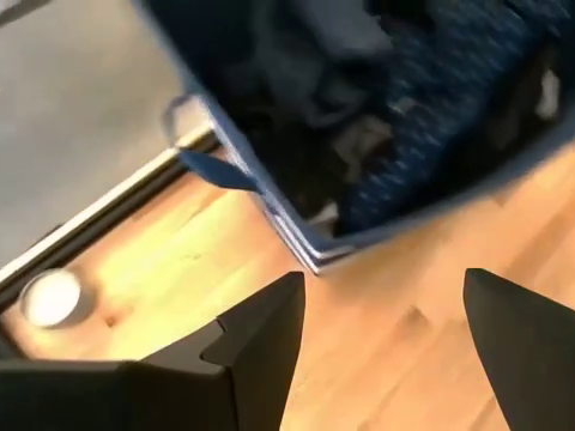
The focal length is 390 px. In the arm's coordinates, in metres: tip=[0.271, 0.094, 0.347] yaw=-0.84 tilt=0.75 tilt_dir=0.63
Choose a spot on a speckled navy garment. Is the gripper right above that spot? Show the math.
Speckled navy garment: pixel (451, 64)
Where the gripper would land: (325, 358)
Offset right in the picture ~ 0.087 m
Offset up in the picture ~ 0.214 m
Picture right, in the arm's axes = (cos(yaw), sin(yaw)) = (cos(-0.84), sin(-0.84)) = (0.667, -0.745)
Picture up, in the arm's axes = (-sin(yaw), cos(yaw)) = (0.745, 0.667)
Move = offset right * picture right + offset up * picture up = 0.087 * (0.667, -0.745) + 0.214 * (0.745, 0.667) = (0.217, 0.078) m
Target = tip + move = (0.271, 0.094) + (0.217, 0.078) = (0.488, 0.172) m
Distance to move = sqrt(0.217**2 + 0.078**2) = 0.231 m
Lined up (within 0.02 m)? 0.231 >= 0.02, so no
